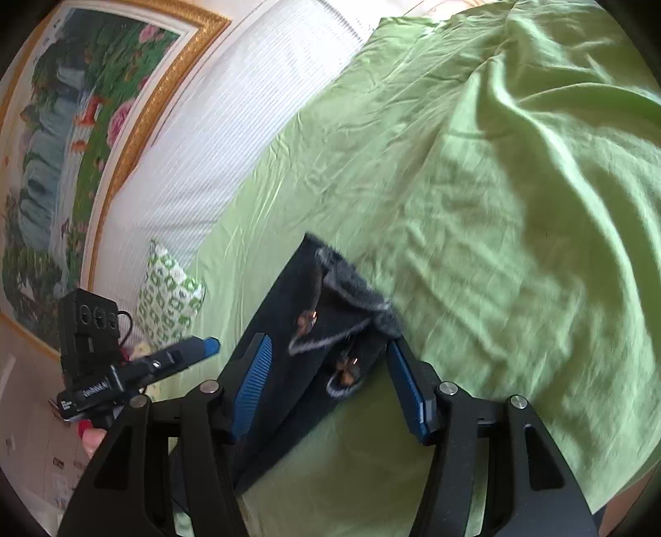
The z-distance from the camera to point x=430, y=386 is 7.6 centimetres.
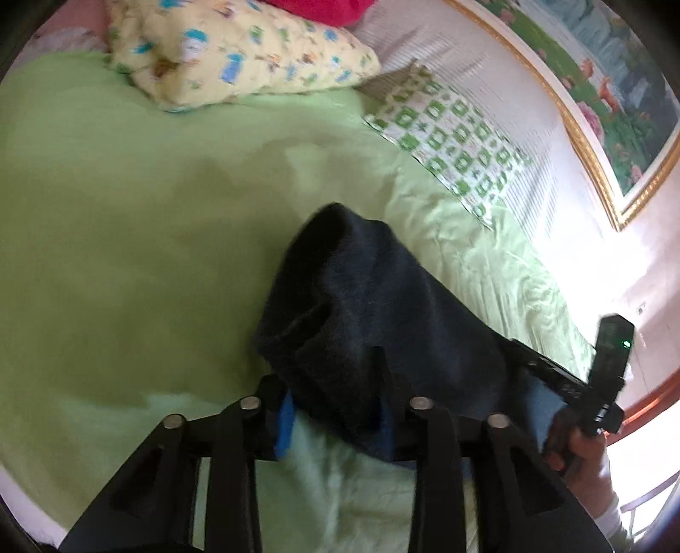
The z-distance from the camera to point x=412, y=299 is 16.4 centimetres.
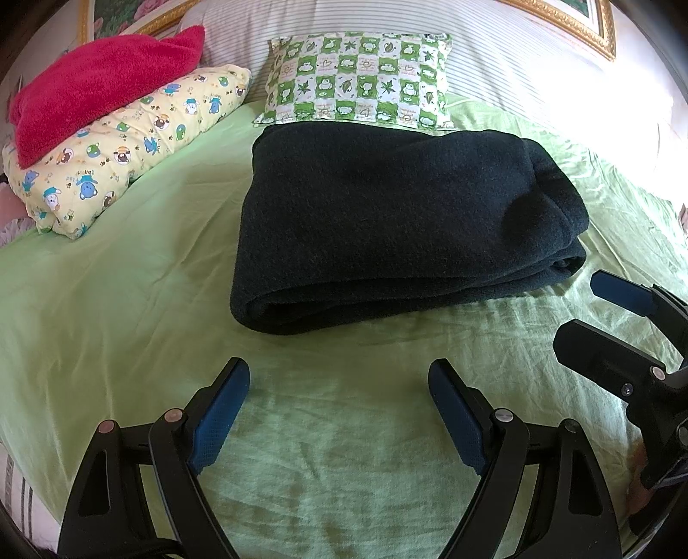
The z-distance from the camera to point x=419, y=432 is 10.2 centimetres.
